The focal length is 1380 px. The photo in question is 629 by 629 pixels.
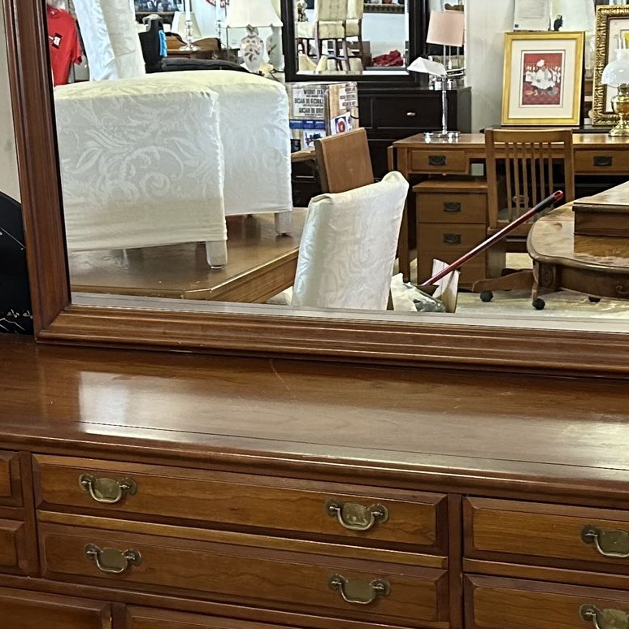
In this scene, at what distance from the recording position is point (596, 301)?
7.33 feet

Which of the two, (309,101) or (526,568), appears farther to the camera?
(309,101)

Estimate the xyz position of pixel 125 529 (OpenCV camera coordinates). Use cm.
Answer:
(-29, 33, 214)

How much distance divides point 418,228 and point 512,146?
221mm

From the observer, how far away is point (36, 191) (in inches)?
103

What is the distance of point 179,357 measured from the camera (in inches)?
99.6

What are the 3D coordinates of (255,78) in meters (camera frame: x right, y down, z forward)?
(-0.10, -0.40, 2.39)

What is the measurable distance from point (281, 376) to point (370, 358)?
156 millimetres

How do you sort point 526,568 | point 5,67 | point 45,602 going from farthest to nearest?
point 5,67
point 45,602
point 526,568

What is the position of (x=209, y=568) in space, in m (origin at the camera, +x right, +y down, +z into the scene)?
(-0.16, 0.39, 2.10)

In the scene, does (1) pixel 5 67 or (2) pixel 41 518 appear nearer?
(2) pixel 41 518

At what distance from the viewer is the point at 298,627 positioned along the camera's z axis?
6.75 feet

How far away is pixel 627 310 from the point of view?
7.25 feet

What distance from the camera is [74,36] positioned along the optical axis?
8.24 feet

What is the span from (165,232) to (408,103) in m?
0.54

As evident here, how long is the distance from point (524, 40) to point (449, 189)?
27 cm

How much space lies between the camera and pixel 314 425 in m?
2.10

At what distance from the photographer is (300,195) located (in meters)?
2.44

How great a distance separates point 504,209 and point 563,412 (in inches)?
14.5

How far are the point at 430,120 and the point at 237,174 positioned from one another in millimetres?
392

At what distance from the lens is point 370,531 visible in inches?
77.6

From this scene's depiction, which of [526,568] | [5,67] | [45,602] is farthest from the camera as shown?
[5,67]

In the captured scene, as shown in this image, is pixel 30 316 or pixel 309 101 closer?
pixel 309 101
